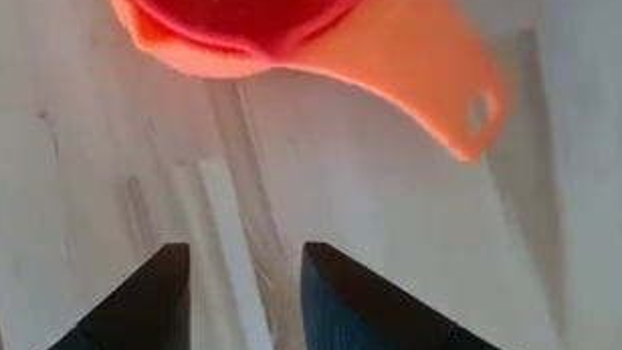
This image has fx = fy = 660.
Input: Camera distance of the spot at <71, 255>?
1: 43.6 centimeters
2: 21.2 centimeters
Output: 2
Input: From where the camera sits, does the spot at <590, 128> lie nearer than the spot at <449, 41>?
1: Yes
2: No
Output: 2
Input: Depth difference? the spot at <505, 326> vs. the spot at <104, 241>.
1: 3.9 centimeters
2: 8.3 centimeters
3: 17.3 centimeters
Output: 1
